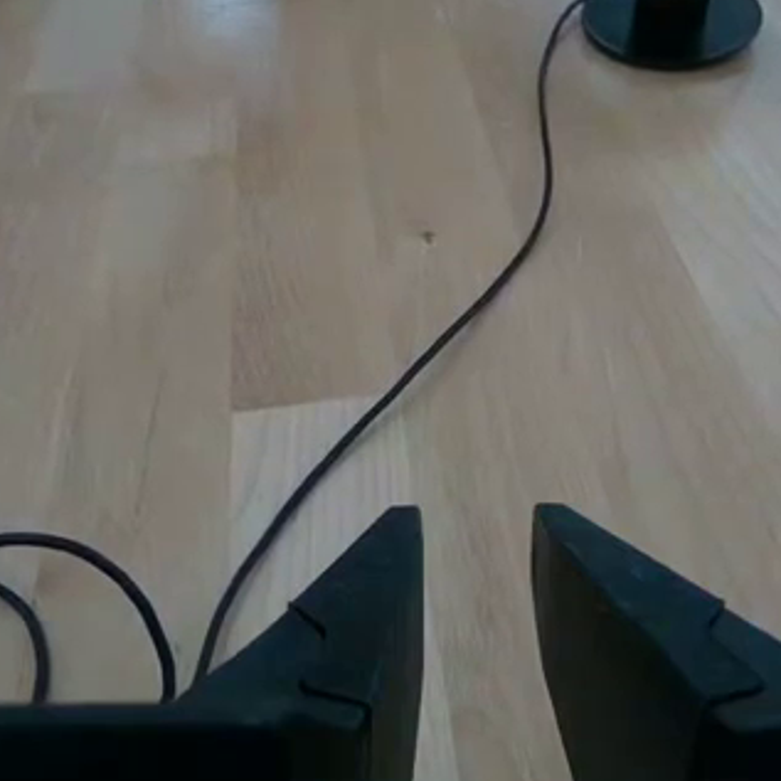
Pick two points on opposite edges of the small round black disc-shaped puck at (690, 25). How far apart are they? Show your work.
Real size ≈ 6.8 cm
Endpoints: (582, 20), (759, 29)
Size in pixels = √((759 - 582)² + (29 - 20)²) = 177 px
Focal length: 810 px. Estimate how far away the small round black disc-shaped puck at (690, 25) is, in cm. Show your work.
Depth = focal length · real size / size in pixels = 810 · 6.8 / 177 = 31.1 cm
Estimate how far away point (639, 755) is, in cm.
7.0
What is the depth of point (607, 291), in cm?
22.9
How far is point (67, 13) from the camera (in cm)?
35.8
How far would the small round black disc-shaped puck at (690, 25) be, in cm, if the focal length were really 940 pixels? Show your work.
Depth = focal length · real size / size in pixels = 940 · 6.8 / 177 = 36.1 cm
